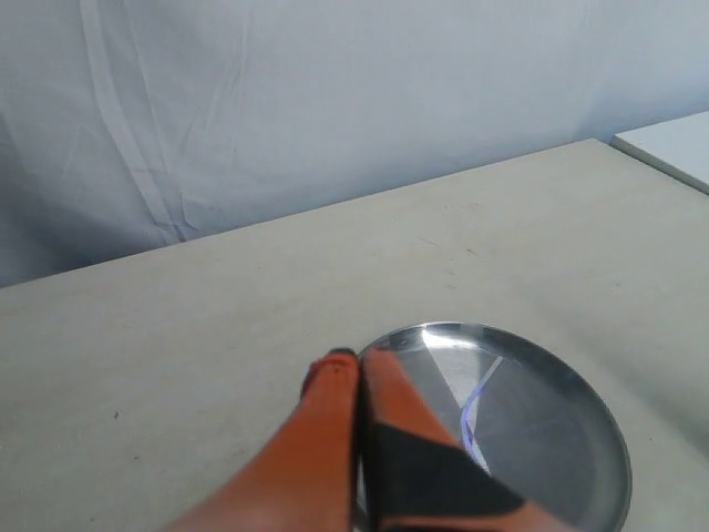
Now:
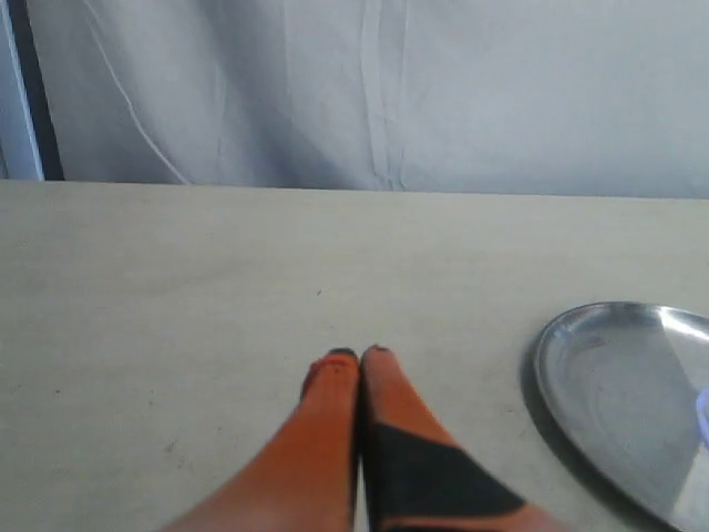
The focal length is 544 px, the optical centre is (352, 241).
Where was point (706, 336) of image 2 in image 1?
[467, 343]
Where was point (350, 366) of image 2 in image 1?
on the gripper
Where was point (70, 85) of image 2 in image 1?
out of view
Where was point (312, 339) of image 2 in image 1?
[117, 483]
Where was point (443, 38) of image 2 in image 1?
[187, 82]
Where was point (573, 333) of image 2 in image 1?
hidden
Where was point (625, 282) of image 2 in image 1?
[401, 297]
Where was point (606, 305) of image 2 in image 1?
[384, 340]
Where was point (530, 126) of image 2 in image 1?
[298, 144]
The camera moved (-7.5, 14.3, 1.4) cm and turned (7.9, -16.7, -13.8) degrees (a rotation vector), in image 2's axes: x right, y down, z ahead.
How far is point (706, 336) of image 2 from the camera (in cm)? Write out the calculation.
In image 1: (467, 343)
Lens distortion: small
Corrected for the turn = (467, 343) rotated by (-7.9, 16.7, 13.8) degrees = (613, 489)
Disparity in y = 489 - 336 = 153 px
Pixels from centre = 489 - 241 = 248 px
Depth = (focal length × move down - pixels from centre × move ahead) / disparity = (544 × 14.3 - 248 × 1.4) / 153 = (7779.2 - 347.2) / 153 = 7432 / 153 = 48.6 cm
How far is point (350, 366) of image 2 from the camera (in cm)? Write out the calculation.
In image 1: it moves with the camera, so can't triangulate
Depth ≈ 10.5 cm
